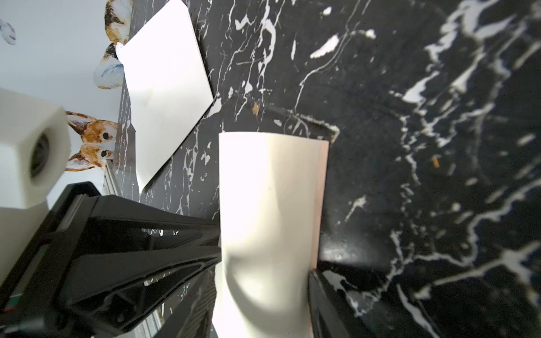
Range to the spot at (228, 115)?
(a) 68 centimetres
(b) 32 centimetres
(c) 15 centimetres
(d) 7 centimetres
(c) 15 centimetres
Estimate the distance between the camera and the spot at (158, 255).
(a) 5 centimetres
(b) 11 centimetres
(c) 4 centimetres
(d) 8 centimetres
(b) 11 centimetres
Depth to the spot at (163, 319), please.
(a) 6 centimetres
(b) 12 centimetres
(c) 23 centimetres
(c) 23 centimetres
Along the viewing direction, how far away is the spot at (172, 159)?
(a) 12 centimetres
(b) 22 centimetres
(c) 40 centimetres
(b) 22 centimetres
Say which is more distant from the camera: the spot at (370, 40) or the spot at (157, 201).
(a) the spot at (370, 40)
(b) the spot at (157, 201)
(b) the spot at (157, 201)
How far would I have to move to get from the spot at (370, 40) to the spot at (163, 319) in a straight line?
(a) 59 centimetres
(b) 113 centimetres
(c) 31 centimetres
(c) 31 centimetres
